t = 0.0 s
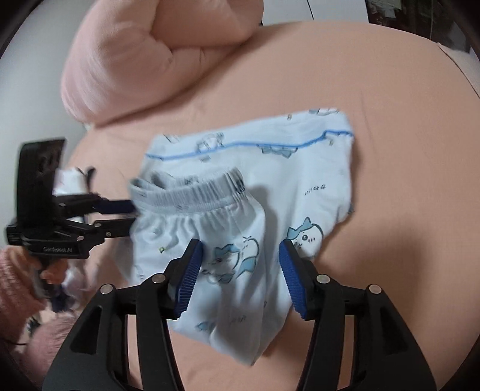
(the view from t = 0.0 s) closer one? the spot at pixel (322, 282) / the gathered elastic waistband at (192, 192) spot at pixel (322, 282)
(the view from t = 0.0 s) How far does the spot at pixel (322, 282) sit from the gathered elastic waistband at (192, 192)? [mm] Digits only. 102
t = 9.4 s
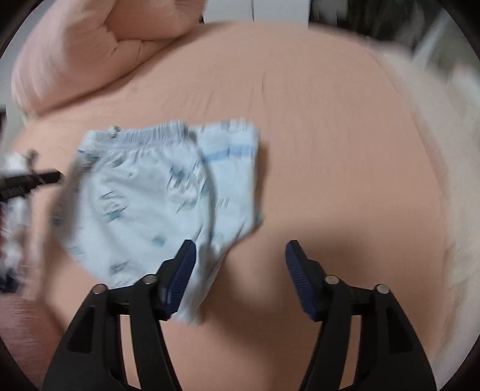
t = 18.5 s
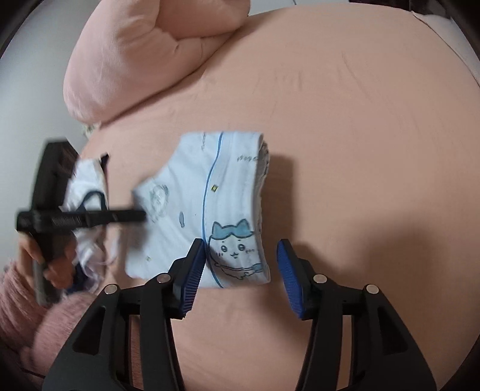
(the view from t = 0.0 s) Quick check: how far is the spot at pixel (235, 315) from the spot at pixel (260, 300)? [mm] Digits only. 20
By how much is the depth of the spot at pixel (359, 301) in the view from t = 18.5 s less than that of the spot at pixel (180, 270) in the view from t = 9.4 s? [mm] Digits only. 25
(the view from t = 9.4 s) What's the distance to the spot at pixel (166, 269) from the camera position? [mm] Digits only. 85
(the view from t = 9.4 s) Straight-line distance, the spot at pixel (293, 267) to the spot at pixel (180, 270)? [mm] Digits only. 62
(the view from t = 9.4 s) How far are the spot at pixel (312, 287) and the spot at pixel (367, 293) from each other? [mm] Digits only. 31
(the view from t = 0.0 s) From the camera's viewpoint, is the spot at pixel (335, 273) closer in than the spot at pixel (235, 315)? no
